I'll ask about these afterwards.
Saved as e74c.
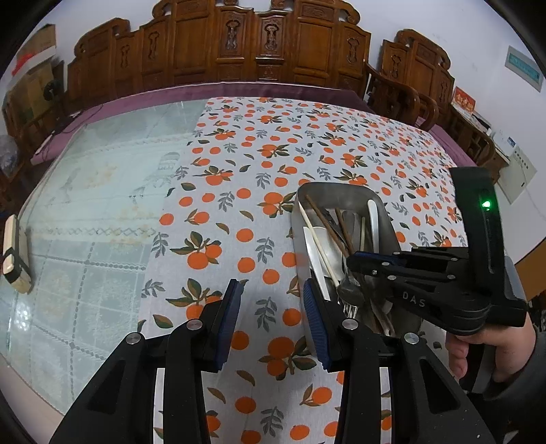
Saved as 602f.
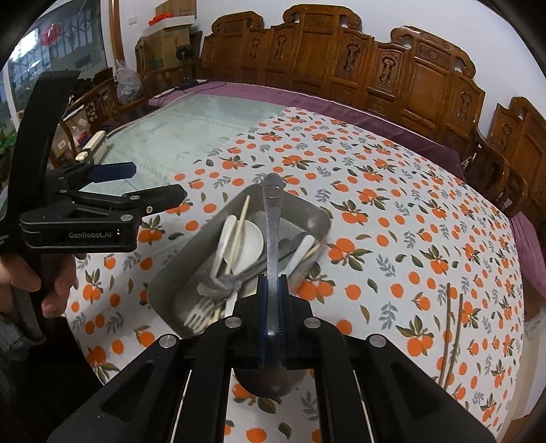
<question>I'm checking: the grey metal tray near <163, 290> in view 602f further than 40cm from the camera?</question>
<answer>nope</answer>
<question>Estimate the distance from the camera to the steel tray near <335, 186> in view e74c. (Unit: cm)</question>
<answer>26.9cm.</answer>
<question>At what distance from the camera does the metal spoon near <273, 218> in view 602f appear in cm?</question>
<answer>That's 14.8cm.</answer>
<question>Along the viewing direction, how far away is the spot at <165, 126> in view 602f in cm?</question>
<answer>It's 55.7cm away.</answer>
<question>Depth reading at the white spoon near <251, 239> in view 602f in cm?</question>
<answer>Roughly 26.0cm.</answer>
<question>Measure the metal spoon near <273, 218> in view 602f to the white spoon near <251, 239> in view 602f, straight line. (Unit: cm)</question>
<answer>Roughly 11.7cm.</answer>
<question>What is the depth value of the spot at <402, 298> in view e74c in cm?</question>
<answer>12.4cm or so.</answer>
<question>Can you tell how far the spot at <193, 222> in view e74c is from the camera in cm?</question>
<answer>It's 27.7cm away.</answer>
